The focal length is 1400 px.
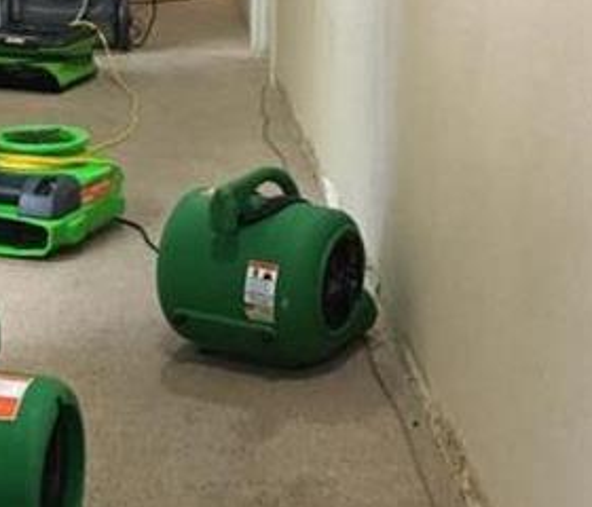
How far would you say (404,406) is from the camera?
3121 millimetres

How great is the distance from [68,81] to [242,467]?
3313 mm

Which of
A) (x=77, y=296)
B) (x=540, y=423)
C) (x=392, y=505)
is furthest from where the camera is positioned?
(x=77, y=296)

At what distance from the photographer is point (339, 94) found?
4.15m

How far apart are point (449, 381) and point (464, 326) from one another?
190 mm

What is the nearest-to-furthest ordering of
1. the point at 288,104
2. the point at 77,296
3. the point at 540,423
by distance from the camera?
the point at 540,423, the point at 77,296, the point at 288,104

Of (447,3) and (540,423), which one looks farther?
(447,3)

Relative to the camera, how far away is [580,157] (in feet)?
6.62

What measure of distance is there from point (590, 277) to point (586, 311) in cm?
5

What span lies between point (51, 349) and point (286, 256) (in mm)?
664

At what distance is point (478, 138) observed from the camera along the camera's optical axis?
2593 millimetres

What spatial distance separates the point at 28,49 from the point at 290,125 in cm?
131

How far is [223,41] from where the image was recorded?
22.5ft

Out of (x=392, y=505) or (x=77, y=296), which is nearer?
(x=392, y=505)

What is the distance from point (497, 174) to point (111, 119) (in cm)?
311

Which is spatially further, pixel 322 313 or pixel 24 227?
pixel 24 227

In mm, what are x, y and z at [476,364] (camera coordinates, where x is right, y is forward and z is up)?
(336, 2669, -204)

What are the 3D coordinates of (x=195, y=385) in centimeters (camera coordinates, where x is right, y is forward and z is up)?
(-23, 320, -30)

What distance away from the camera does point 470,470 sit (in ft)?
8.99

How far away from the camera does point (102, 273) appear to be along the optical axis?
384 centimetres

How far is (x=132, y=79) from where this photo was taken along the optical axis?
6.04 metres

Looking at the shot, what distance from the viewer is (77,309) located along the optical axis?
359 centimetres

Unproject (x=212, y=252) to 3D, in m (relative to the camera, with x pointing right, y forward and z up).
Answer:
(-0.19, 3.13, 0.00)
